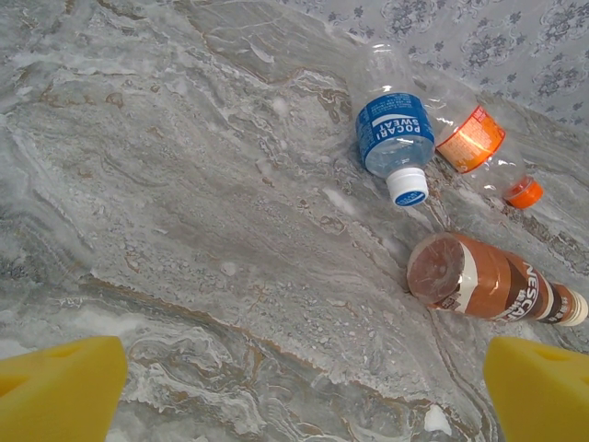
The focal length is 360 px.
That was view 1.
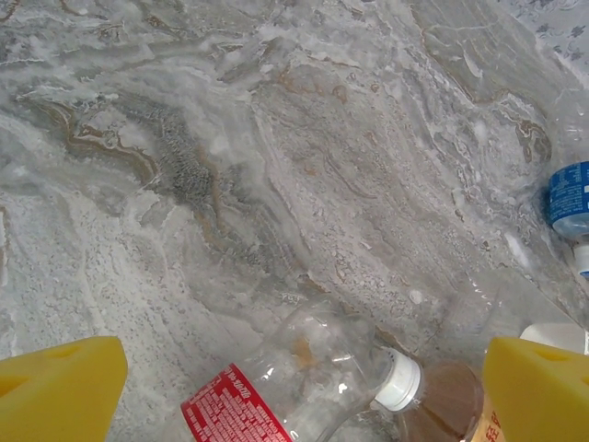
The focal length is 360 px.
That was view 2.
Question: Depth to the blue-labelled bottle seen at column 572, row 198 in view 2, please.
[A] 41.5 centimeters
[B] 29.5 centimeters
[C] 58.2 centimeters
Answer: [B]

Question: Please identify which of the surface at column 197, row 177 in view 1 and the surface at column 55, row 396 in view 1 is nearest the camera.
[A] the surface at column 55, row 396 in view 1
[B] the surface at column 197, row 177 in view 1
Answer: [A]

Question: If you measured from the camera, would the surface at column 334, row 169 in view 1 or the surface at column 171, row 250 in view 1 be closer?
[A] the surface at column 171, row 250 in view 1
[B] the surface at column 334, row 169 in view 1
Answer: [A]

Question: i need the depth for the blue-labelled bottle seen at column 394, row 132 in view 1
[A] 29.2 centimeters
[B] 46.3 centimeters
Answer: [A]

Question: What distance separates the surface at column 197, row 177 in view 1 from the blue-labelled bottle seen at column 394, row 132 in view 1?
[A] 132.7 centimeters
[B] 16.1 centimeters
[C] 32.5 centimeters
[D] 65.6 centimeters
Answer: [B]

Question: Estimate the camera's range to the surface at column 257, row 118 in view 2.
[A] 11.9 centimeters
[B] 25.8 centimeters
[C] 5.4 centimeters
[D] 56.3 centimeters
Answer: [B]

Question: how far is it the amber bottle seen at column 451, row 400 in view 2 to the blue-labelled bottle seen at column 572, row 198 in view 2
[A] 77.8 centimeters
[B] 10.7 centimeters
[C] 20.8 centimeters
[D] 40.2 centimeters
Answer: [C]

